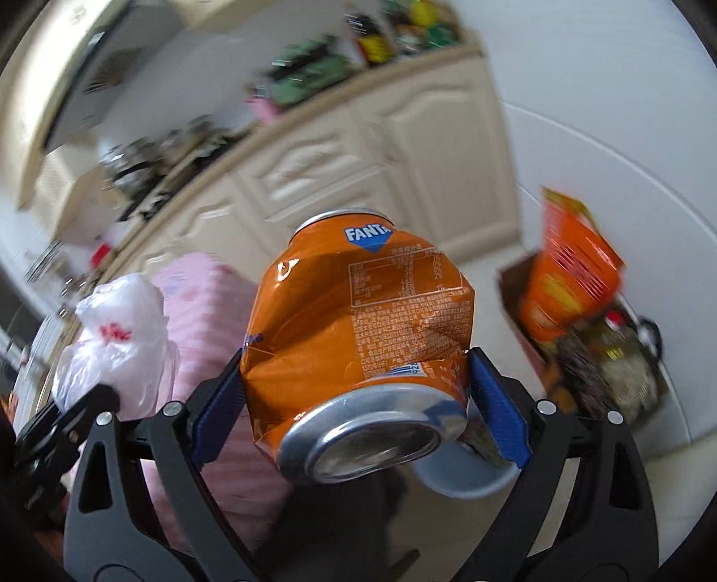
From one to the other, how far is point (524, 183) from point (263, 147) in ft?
2.660

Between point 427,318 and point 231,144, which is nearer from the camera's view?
point 427,318

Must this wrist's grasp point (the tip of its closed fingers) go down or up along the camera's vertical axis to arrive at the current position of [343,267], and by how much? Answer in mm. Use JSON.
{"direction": "up", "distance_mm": 39}

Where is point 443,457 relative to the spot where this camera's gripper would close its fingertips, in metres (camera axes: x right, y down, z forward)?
(0.212, 0.428, 0.448)

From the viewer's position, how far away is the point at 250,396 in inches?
3.54

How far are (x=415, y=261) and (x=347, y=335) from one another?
0.036 meters

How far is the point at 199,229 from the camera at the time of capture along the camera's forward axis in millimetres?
856

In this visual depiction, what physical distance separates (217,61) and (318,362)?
144.1cm

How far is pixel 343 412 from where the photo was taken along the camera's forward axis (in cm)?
7.3

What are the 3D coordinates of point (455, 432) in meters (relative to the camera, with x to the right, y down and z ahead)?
(0.033, 0.055, 0.082)

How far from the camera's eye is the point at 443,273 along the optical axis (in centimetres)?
10.1

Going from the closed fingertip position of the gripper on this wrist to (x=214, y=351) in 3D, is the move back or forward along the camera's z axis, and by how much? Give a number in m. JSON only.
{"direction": "forward", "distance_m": 0.102}

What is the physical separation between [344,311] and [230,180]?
0.827 meters

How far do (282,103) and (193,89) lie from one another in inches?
26.36

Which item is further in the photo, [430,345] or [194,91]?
[194,91]

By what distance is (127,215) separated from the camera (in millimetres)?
929

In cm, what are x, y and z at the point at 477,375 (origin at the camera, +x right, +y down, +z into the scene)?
(4.6, 3.9, 9.7)

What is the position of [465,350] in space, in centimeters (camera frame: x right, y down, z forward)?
(4.2, 3.0, 10.4)

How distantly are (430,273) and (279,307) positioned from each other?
5.5 cm

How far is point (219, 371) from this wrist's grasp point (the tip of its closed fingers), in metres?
0.169

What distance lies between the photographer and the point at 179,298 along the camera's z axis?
0.328 m

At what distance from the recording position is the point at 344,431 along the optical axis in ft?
0.230

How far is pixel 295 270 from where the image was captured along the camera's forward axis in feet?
0.295

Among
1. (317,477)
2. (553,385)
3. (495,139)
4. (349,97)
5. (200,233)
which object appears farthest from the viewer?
(200,233)

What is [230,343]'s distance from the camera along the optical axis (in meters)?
0.252

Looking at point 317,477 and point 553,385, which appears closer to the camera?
point 317,477

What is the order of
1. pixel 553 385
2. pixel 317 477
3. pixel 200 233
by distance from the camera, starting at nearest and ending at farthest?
pixel 317 477, pixel 553 385, pixel 200 233
